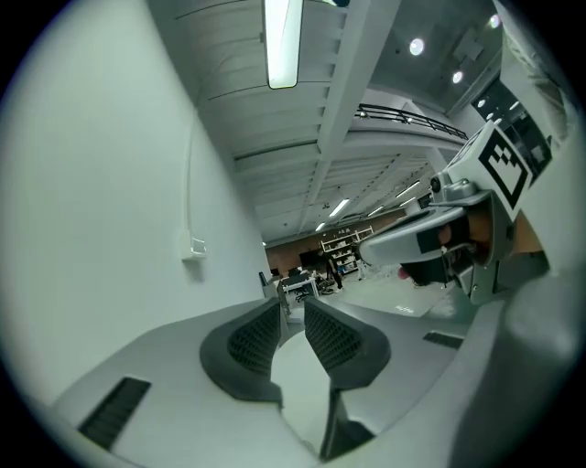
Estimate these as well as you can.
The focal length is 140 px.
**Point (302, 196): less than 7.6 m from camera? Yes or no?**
Yes.

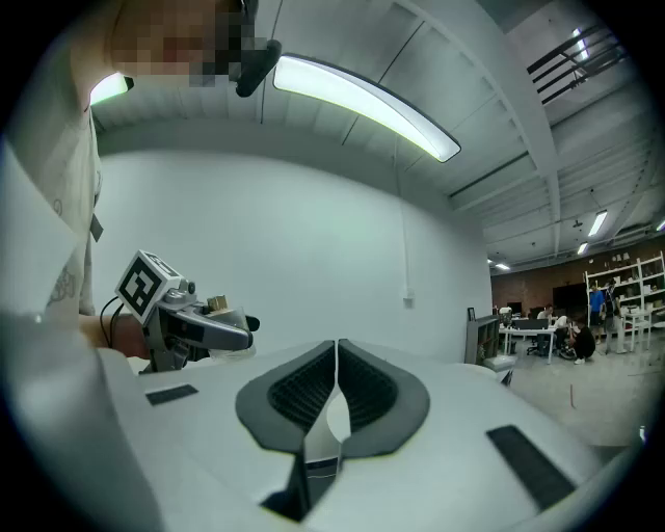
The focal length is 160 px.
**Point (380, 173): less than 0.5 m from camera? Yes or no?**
No.

